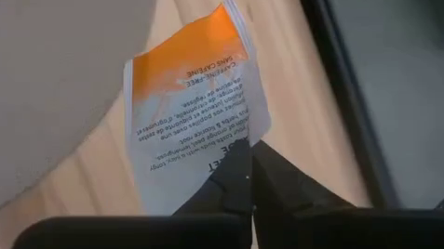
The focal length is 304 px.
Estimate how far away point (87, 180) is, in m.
0.18
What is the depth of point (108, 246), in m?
0.04
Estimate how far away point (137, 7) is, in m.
0.21
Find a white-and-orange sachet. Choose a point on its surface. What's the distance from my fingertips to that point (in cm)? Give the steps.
Where the fingertips would meet: at (250, 153), depth ≈ 10.9 cm
White-and-orange sachet: at (195, 119), depth ≈ 11.5 cm
Forward = object depth - fingertip depth = 11.5 - 10.9 = 0.6 cm
Right of the fingertips ≈ -2.0 cm
Down from the fingertips ≈ -1.2 cm
Straight-line distance = sqrt(forward^2 + right^2 + down^2) = sqrt(0.6^2 + (-2.0)^2 + (-1.2)^2) = 2.4 cm
